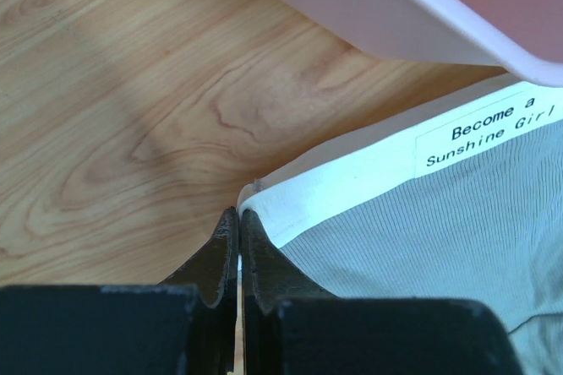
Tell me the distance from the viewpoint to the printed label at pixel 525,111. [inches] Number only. 6.5
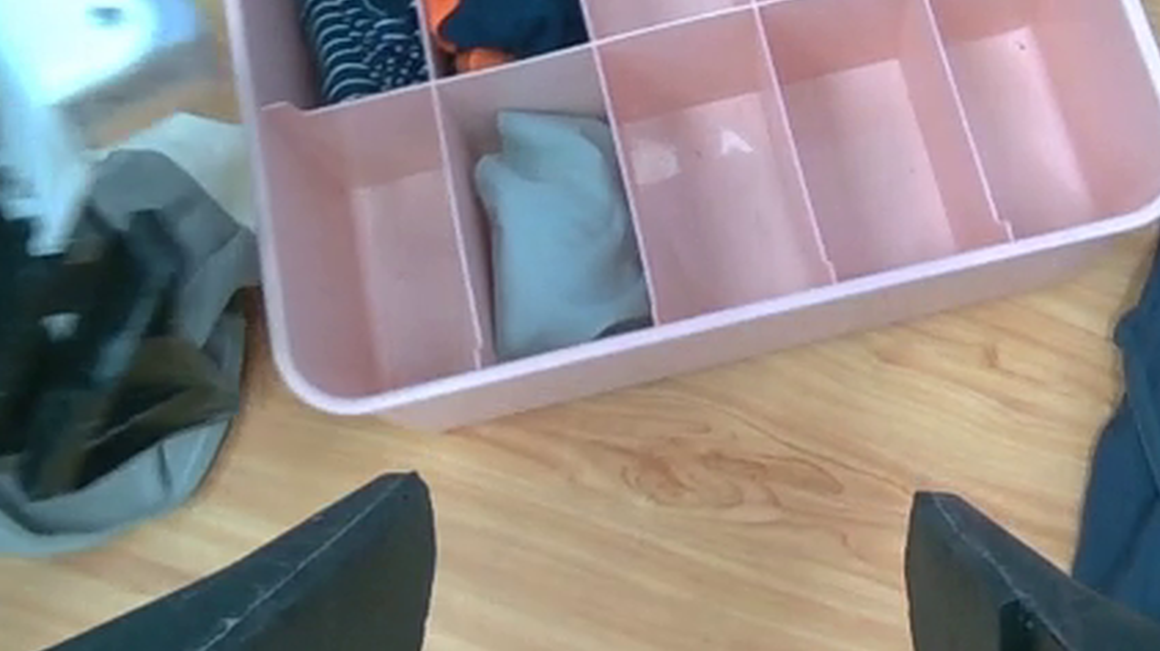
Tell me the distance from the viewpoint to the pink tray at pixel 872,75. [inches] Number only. 19.0
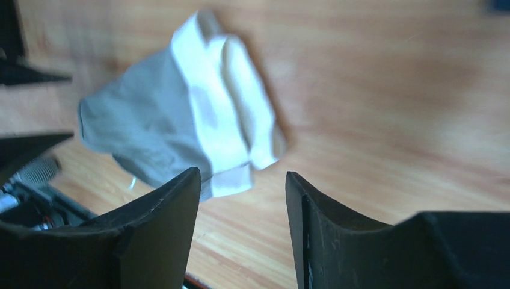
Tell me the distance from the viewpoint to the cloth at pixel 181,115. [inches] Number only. 8.6
